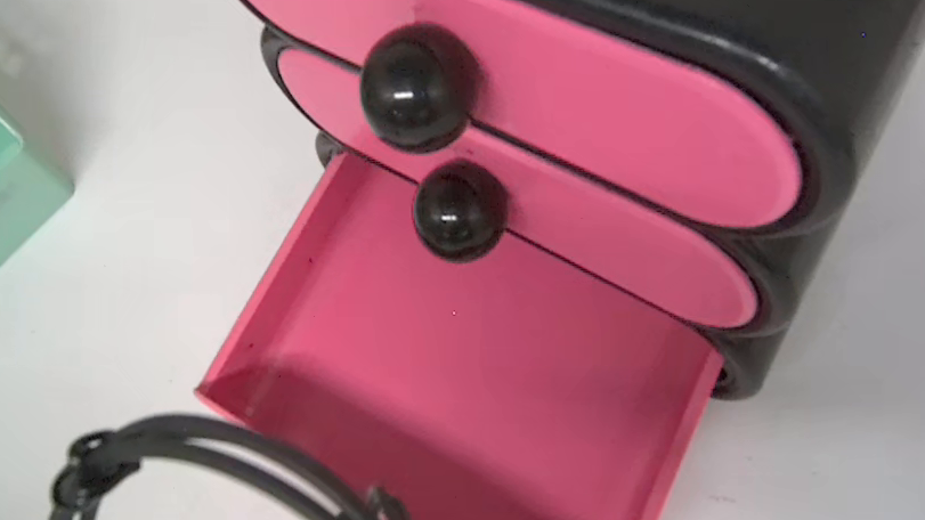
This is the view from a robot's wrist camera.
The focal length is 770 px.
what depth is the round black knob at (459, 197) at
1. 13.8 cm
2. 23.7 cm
2. 23.7 cm
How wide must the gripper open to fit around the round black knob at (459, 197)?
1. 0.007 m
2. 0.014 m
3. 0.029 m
3. 0.029 m
